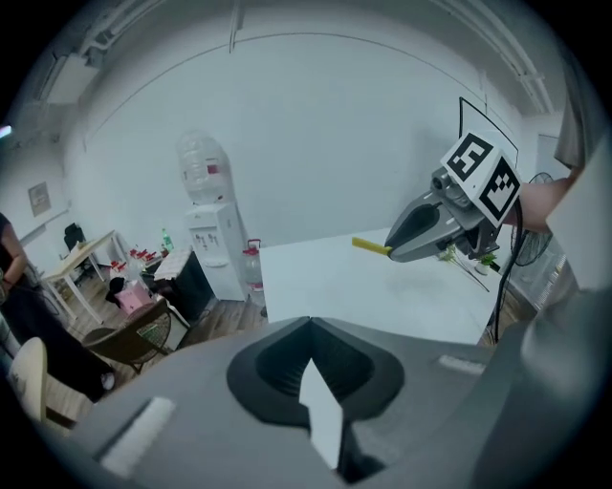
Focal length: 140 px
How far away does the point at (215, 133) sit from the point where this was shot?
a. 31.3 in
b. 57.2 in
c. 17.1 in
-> a
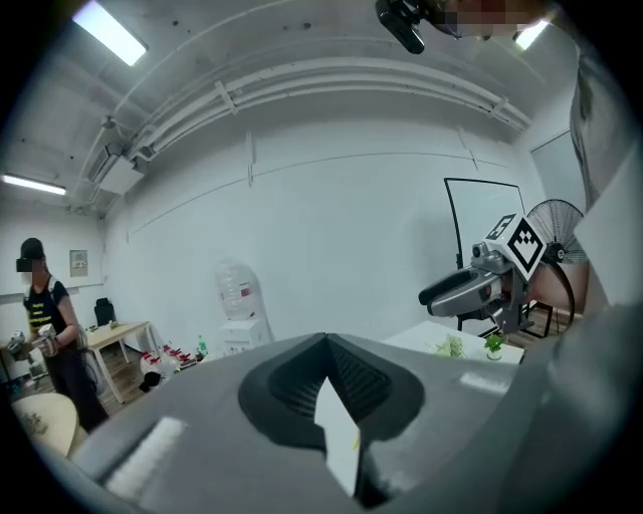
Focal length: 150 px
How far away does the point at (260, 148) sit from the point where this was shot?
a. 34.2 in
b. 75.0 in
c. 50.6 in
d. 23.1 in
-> c
